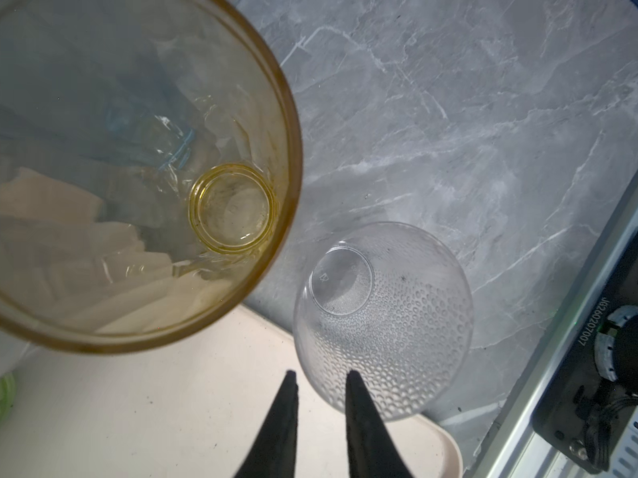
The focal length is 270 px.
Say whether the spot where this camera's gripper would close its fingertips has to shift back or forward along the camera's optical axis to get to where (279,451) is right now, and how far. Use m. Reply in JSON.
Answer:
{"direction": "back", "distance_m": 0.032}

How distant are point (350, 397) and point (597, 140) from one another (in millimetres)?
305

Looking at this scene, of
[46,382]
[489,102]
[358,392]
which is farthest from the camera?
[489,102]

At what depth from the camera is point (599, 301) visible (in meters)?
0.227

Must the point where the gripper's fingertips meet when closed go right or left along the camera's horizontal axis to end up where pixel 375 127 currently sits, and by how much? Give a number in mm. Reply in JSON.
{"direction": "right", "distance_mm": 44}

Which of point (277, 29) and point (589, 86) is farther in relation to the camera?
point (589, 86)

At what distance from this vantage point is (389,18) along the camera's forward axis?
209 millimetres

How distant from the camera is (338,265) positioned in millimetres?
207

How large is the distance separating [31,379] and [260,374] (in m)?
0.149

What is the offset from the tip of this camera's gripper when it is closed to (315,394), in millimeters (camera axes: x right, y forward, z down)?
(-4, 109, 60)

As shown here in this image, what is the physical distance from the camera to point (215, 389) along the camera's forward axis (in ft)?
0.643

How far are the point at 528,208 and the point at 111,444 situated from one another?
1.173 feet

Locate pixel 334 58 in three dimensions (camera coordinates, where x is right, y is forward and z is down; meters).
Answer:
(0.012, 0.205, -0.130)

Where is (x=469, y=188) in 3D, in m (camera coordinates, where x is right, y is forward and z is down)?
(0.124, 0.218, -0.039)

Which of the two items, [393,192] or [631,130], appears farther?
[631,130]

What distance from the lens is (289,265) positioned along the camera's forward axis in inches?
7.99

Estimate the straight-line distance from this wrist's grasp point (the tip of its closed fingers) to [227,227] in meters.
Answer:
0.135

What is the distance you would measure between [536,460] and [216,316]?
1.022 ft

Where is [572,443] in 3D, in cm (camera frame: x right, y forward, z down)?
(20.9, 22.1, 15.8)

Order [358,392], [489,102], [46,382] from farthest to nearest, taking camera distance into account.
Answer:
1. [489,102]
2. [46,382]
3. [358,392]

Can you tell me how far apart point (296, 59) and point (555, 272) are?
0.886ft

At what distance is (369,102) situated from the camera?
208 mm

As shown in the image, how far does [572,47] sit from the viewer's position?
226 millimetres

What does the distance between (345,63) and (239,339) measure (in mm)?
211

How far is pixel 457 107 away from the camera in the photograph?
8.49 inches

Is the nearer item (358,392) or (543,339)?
(358,392)

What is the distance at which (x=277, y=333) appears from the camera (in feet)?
0.653
